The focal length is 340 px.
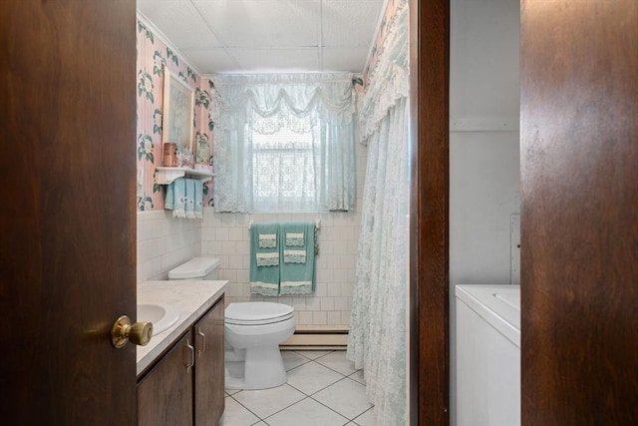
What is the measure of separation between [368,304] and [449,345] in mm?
1073

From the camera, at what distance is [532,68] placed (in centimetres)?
46

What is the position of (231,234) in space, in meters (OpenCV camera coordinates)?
(-0.77, 0.19, 2.98)

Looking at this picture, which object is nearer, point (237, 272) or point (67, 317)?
point (67, 317)

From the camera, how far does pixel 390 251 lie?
5.55ft

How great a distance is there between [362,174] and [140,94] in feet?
5.82

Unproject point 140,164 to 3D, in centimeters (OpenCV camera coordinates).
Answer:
(-107, -29, 202)

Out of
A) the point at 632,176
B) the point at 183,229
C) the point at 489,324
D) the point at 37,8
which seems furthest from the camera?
the point at 183,229

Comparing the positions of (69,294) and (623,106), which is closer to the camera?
(623,106)

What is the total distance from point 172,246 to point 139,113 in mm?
919

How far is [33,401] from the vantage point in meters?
0.49

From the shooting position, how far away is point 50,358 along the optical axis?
52 centimetres

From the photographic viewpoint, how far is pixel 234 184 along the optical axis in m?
2.93

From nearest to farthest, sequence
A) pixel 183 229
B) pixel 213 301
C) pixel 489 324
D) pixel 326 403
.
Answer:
1. pixel 489 324
2. pixel 213 301
3. pixel 326 403
4. pixel 183 229

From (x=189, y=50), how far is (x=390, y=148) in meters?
1.72

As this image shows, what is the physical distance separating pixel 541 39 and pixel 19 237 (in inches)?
29.8

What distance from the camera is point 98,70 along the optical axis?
0.65 m

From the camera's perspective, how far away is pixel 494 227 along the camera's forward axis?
124 centimetres

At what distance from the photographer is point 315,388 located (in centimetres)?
229

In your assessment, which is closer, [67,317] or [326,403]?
[67,317]

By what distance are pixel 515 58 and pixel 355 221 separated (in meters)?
1.89

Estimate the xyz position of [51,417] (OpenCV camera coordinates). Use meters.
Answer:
(-0.42, 0.32, 0.53)

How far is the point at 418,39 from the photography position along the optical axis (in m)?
1.14
